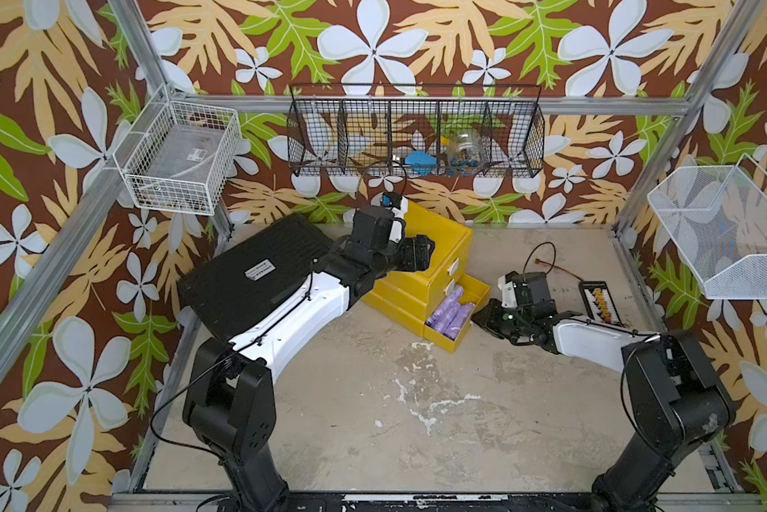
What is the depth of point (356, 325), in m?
1.026
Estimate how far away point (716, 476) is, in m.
0.827
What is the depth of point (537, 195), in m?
1.198
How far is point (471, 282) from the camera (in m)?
1.032
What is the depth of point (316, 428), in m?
0.873
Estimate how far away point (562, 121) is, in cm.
100.7
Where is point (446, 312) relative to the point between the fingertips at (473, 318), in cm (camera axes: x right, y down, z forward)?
-6.3, -1.2, 0.9
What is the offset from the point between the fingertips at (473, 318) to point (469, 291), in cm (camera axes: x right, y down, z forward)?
-0.1, -5.9, 6.2
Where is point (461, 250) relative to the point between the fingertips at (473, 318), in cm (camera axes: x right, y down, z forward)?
-4.2, -15.7, -8.7
